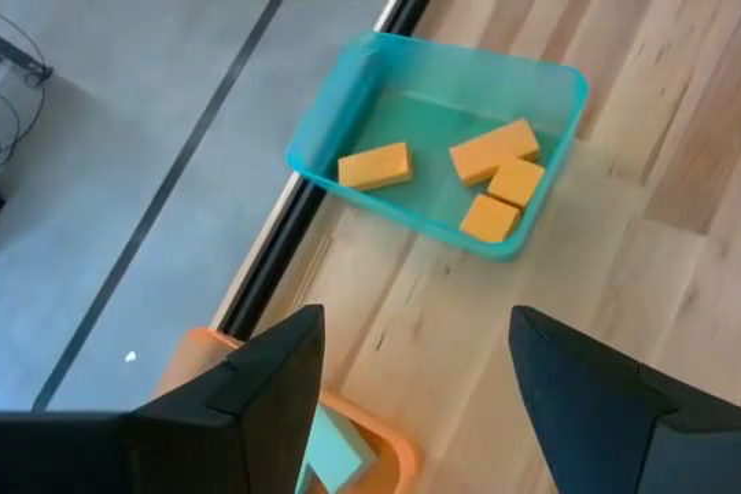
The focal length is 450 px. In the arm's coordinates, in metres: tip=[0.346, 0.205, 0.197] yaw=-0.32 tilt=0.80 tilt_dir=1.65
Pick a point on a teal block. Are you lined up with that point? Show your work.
Teal block: at (338, 457)
Going straight down, the gripper lands at: (520, 388)
Error right in the image ≈ -0.114 m
Error up in the image ≈ -0.042 m
Image right, in the arm's axes = (cos(yaw), sin(yaw)) = (cos(-0.32), sin(-0.32)) = (0.949, -0.315)
Image up, in the arm's axes = (-sin(yaw), cos(yaw)) = (0.315, 0.949)
Move = error right × image right + error up × image up = -0.114 × (0.949, -0.315) + (-0.042) × (0.315, 0.949) = (-0.121, -0.004) m
Target = tip + move = (0.346, 0.205) + (-0.121, -0.004) = (0.225, 0.201) m
Distance to move = √((-0.121)² + (-0.004)²) = 0.121 m
Lined up (within 0.02 m)? 0.121 ≥ 0.02, so no
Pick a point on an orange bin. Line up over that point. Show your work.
Orange bin: at (368, 446)
Going straight down, the gripper lands at: (520, 388)
Error right in the image ≈ -0.104 m
Error up in the image ≈ -0.036 m
Image right, in the arm's axes = (cos(yaw), sin(yaw)) = (cos(-0.32), sin(-0.32)) = (0.949, -0.315)
Image up, in the arm's axes = (-sin(yaw), cos(yaw)) = (0.315, 0.949)
Move = error right × image right + error up × image up = -0.104 × (0.949, -0.315) + (-0.036) × (0.315, 0.949) = (-0.110, -0.001) m
Target = tip + move = (0.346, 0.205) + (-0.110, -0.001) = (0.236, 0.204) m
Distance to move = √((-0.110)² + (-0.001)²) = 0.110 m
Lined up to begin with (within 0.02 m)? 0.110 ≥ 0.02, so no
